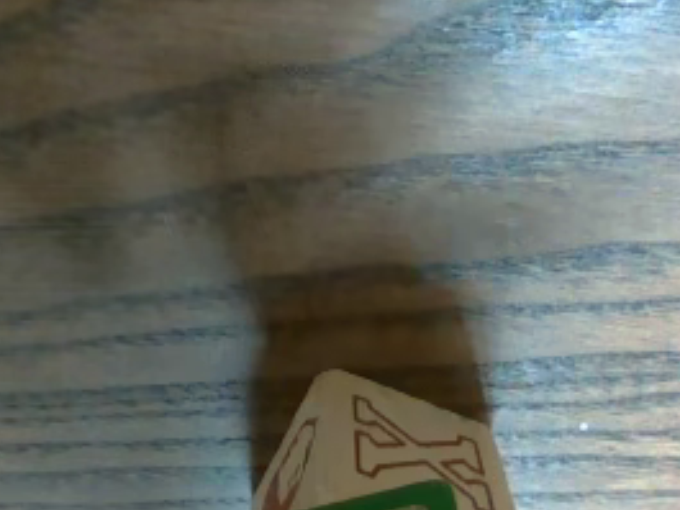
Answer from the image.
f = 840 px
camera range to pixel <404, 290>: 12 cm
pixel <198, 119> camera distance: 11 cm
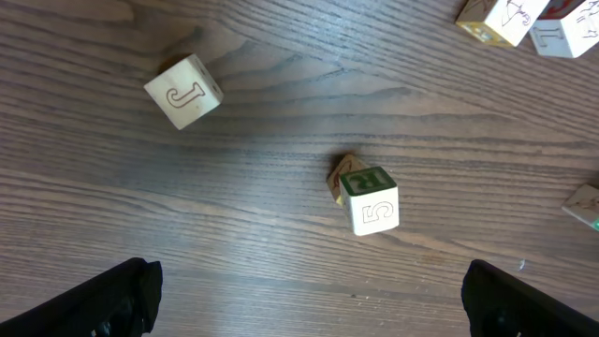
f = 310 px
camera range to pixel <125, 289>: 9 cm
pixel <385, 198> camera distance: 18 cm
